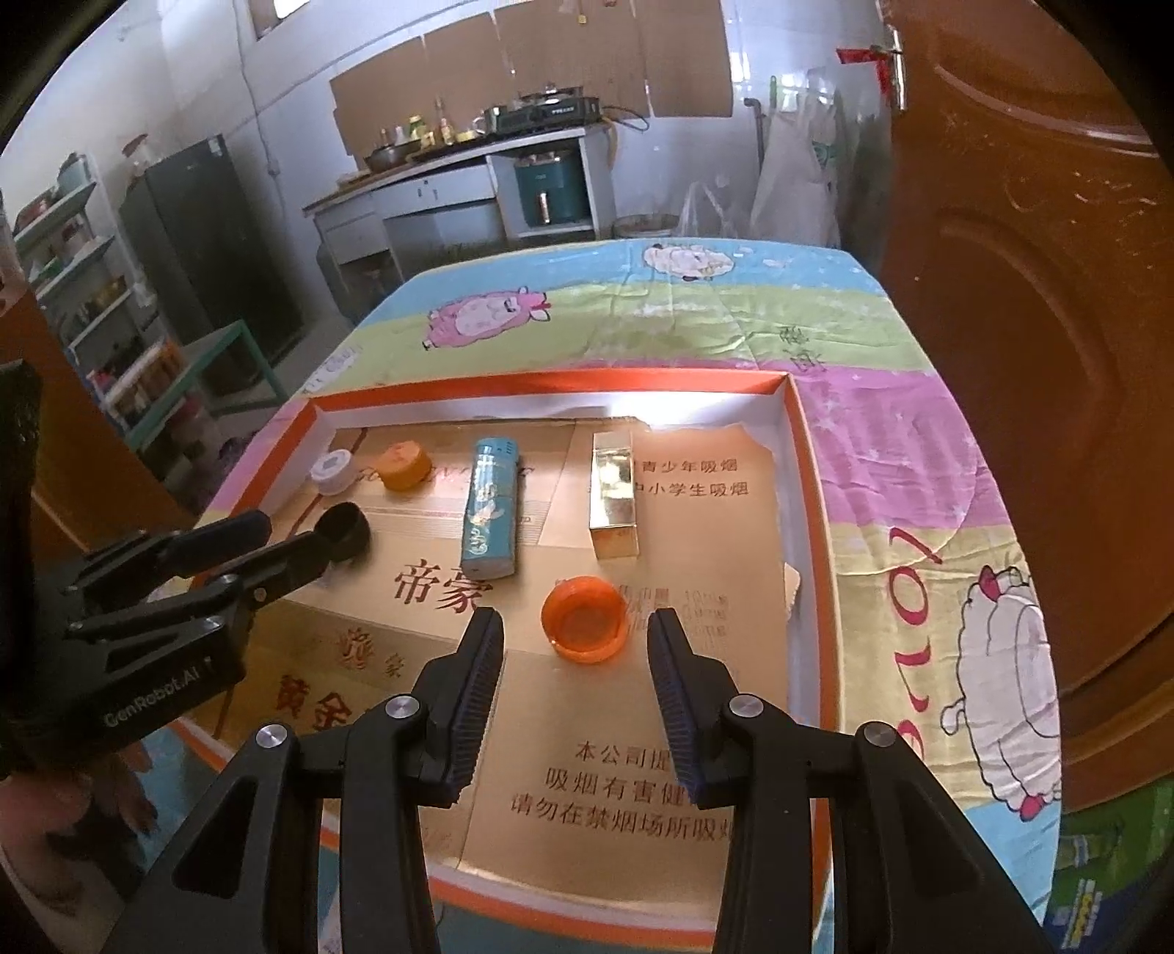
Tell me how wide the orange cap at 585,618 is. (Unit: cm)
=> Somewhere near 3.2 cm.
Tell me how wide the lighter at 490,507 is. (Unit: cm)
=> Somewhere near 2.4 cm.
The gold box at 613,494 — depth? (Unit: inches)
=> It's about 7.1 in away.
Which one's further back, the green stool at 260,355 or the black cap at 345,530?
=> It would be the green stool.
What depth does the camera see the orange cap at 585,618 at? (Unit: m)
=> Somewhere near 0.158 m.
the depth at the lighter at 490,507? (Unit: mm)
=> It's roughly 194 mm from the lens.
